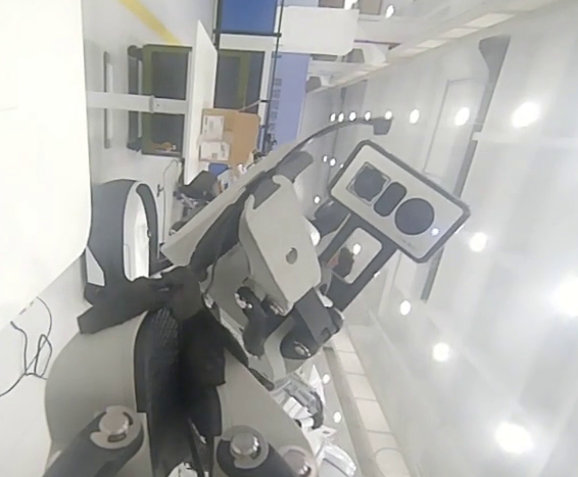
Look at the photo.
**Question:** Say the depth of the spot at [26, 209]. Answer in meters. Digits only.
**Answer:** 0.386

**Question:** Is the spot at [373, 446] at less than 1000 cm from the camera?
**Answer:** yes

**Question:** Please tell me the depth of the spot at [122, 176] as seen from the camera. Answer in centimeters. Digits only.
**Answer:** 277.6

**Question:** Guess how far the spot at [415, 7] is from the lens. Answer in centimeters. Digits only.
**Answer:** 687.4

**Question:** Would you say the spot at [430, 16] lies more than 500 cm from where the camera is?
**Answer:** yes

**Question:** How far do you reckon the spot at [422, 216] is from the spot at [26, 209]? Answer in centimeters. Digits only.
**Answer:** 33.0

